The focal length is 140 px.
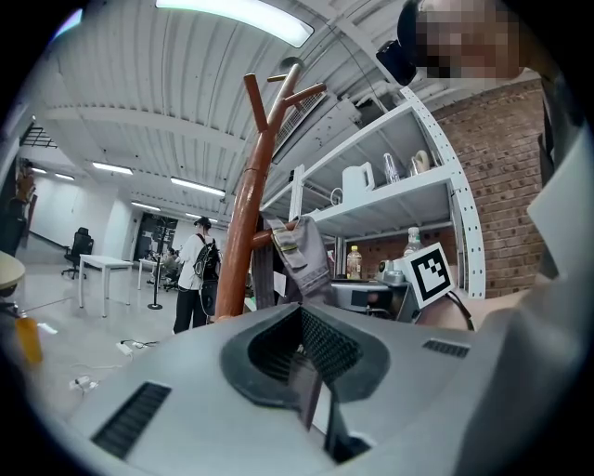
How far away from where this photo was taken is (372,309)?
150mm

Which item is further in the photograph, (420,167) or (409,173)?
(409,173)

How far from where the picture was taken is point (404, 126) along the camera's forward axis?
20.84 inches

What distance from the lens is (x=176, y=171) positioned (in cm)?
250.1

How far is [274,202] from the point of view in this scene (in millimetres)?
1575

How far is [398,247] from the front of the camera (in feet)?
3.117

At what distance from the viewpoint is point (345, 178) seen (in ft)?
2.453

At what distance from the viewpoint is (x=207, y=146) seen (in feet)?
6.297

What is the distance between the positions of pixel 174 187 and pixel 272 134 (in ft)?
15.286

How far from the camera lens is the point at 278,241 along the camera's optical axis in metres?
0.149

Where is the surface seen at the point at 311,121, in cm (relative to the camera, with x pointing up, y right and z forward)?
(126.5, 14.5, 129.7)

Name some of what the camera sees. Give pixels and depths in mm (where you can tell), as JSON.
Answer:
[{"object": "cap", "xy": [302, 251]}, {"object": "pole", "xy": [242, 214], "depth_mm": 154}]

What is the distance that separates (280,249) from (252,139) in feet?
7.679

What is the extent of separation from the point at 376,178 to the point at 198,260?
203.9 cm

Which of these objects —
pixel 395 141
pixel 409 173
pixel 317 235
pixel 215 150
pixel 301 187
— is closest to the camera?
pixel 317 235

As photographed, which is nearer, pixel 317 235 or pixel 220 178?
pixel 317 235

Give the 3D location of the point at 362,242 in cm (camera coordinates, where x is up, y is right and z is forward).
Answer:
(-6.1, 59.0, 122.3)

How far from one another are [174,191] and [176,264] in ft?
7.074
